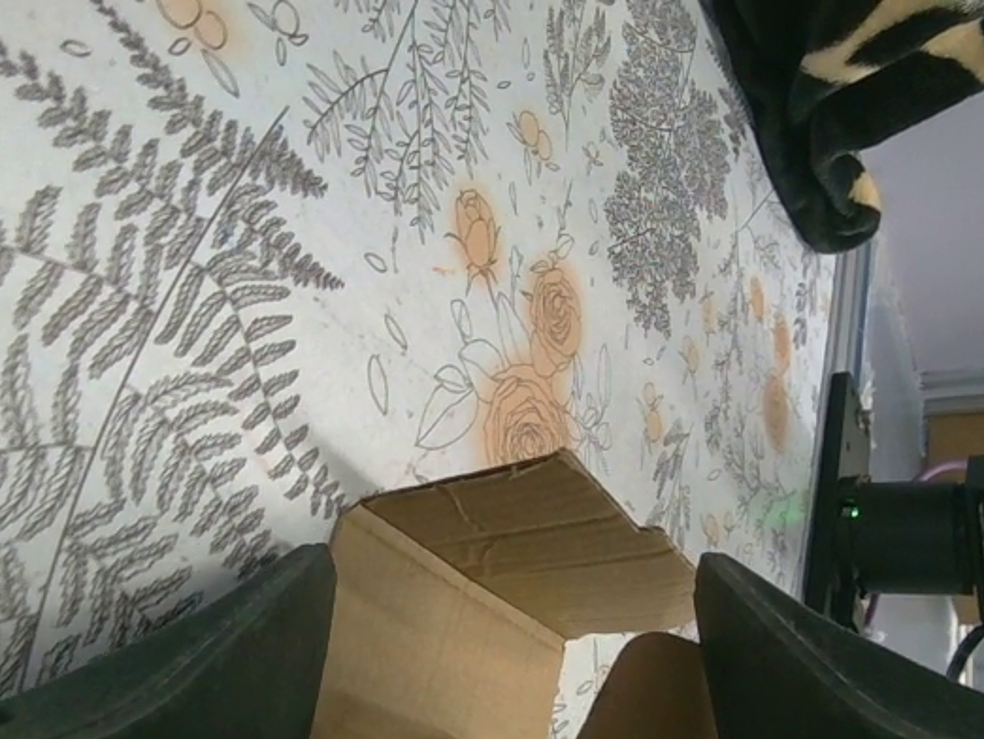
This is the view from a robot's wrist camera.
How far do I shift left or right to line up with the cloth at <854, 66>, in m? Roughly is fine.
0.14 meters right

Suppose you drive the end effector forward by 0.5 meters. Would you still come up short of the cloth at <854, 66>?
Nope

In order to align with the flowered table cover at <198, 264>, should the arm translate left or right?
Left

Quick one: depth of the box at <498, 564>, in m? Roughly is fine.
~0.18 meters

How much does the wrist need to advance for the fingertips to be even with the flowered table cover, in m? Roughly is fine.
~0.03 meters

